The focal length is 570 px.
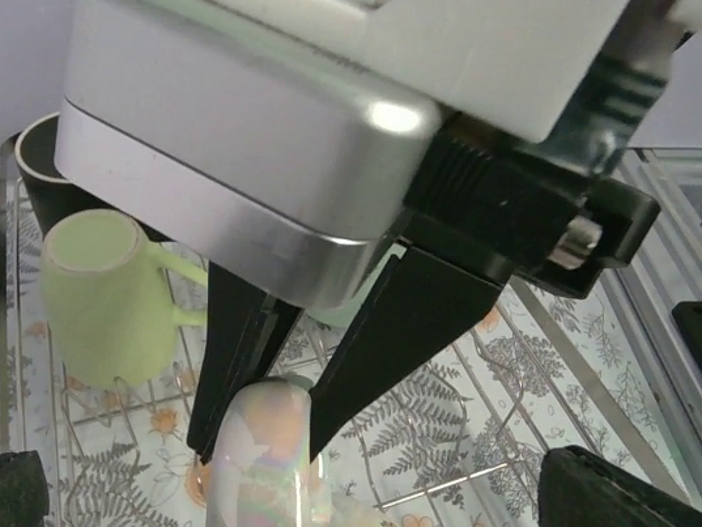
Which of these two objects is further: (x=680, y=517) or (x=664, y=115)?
(x=664, y=115)

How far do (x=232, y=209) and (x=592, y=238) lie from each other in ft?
0.271

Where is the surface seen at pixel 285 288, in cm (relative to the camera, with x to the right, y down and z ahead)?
(-0.8, 0.3, 6.3)

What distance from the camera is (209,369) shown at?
135 mm

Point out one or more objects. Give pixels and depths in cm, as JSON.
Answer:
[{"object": "rack", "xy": [4, 304], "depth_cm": 40.7}, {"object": "handle", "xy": [269, 476], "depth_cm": 10.7}, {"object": "black mug", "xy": [39, 170], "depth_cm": 34.7}, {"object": "pale green mug", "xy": [105, 294], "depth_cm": 32.9}]

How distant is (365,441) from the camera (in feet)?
1.306

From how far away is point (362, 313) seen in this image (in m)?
0.120

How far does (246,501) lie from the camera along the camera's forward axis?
10.2 cm

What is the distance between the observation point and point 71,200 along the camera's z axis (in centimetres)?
36.2

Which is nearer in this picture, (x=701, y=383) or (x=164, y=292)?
(x=164, y=292)

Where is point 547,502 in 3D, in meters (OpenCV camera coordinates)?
(0.032, 0.039, 0.096)

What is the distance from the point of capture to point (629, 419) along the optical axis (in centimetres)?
43.7

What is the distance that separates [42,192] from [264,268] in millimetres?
353

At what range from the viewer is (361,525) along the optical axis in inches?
6.42

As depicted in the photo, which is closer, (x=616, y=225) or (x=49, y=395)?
(x=616, y=225)

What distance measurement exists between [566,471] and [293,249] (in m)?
0.058

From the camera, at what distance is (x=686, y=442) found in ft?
1.413
